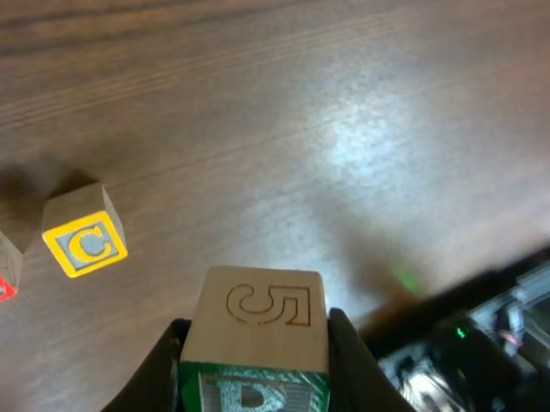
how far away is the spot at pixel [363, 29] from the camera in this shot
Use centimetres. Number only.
21.0

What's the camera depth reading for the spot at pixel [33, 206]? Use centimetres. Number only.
17.6

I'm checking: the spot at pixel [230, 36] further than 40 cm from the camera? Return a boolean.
False

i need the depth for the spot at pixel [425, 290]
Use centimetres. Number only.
38.9

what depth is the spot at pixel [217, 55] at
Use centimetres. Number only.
18.1

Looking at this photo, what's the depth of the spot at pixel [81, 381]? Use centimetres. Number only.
24.9

